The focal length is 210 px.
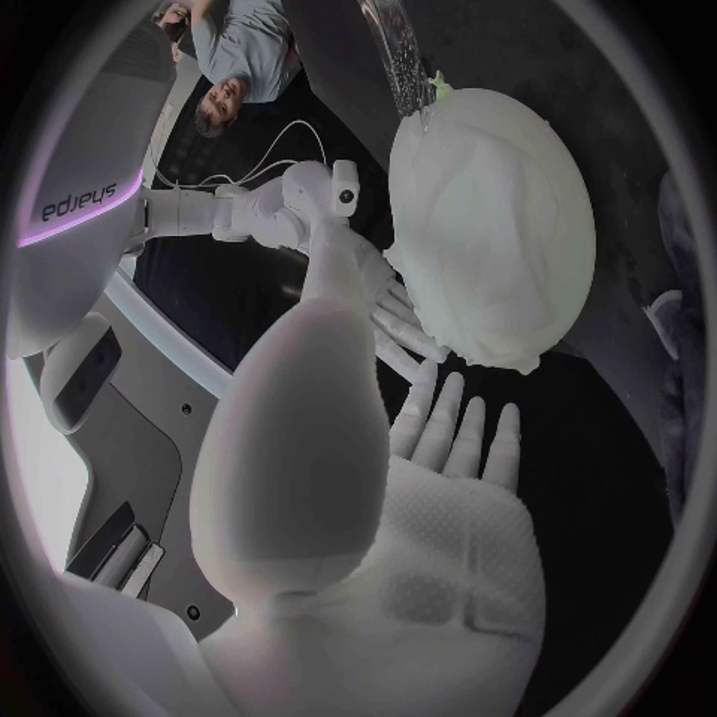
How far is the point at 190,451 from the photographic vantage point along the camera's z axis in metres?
0.98

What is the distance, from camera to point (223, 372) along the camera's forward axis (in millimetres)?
1370

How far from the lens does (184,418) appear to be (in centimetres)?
102.3

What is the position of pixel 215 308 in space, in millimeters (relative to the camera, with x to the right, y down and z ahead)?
(-984, -288, 1157)

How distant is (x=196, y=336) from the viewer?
4.024 feet

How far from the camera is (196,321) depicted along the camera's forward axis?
117.2cm

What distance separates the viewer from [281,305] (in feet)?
4.07

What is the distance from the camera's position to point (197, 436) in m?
1.06

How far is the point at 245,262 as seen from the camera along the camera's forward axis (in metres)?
1.05

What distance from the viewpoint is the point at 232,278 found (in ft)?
3.55

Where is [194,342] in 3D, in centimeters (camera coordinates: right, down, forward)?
(-126.1, -11.2, 123.9)

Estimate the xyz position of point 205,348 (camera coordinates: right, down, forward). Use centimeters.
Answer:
(-119.8, -7.7, 129.7)
